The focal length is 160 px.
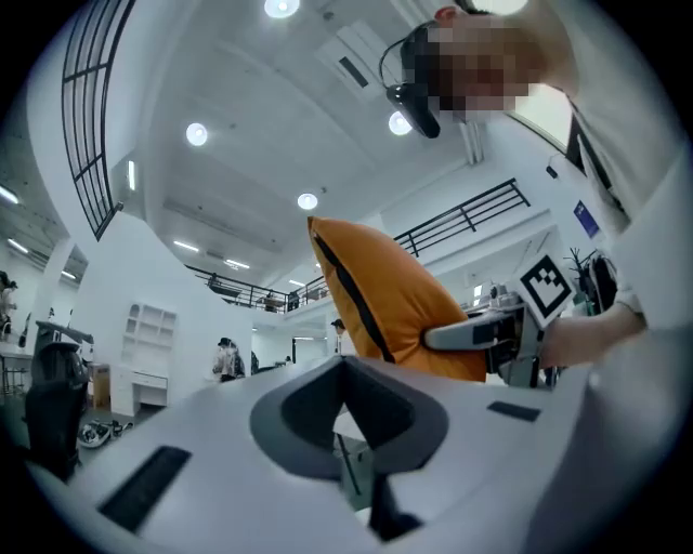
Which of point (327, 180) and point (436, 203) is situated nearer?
point (436, 203)

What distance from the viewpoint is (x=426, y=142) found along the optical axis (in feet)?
11.446

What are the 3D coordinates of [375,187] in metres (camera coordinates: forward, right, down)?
(4.480, 0.882, -2.643)

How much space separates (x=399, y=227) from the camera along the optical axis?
3990 mm

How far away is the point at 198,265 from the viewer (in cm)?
644.5

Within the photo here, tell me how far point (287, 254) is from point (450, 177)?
646.8cm

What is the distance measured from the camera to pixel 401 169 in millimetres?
4029

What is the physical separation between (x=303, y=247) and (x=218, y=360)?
467.1cm

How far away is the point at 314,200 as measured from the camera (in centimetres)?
396.2

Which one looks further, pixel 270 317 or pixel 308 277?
pixel 308 277

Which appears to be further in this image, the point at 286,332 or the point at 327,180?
the point at 286,332

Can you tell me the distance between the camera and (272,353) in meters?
5.915

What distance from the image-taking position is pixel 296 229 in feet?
20.449

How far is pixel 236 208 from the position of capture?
4.925 meters

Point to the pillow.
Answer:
[389,303]

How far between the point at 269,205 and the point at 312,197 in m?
2.204

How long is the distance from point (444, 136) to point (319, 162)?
357.3 cm

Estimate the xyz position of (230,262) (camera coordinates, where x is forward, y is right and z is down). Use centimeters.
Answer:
(692.2, -556.0, -66.9)
